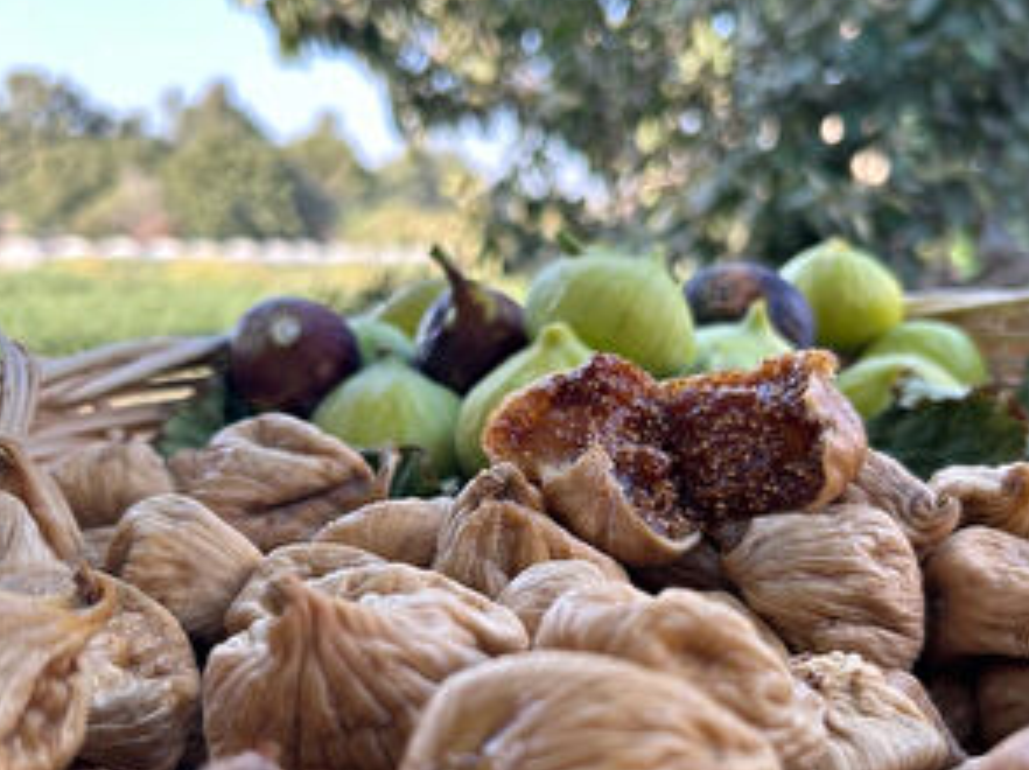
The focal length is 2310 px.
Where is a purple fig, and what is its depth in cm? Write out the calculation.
Location: (467, 330)
Endpoints: (456, 390), (477, 281)
Apparent span = √((477 − 456)² + (390 − 281)²) = 111 px
Real span ≈ 3.1 cm
Distance from the camera = focal length × real span / apparent span = 2310 × 3.1 / 111 = 64.5 cm
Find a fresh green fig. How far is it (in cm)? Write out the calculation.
Location: (617, 309)
Endpoints: (537, 278), (694, 337)
Apparent span = √((694 − 537)² + (337 − 278)²) = 168 px
Real span ≈ 4.6 cm
Distance from the camera = focal length × real span / apparent span = 2310 × 4.6 / 168 = 63.2 cm
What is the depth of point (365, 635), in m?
0.402
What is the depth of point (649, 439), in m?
0.512
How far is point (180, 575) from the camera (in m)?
0.469
